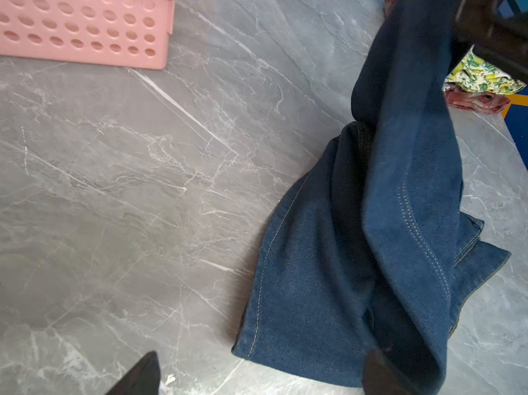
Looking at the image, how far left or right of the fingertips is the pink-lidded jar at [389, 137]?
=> I'd need a view that shows the pink-lidded jar, and this one doesn't.
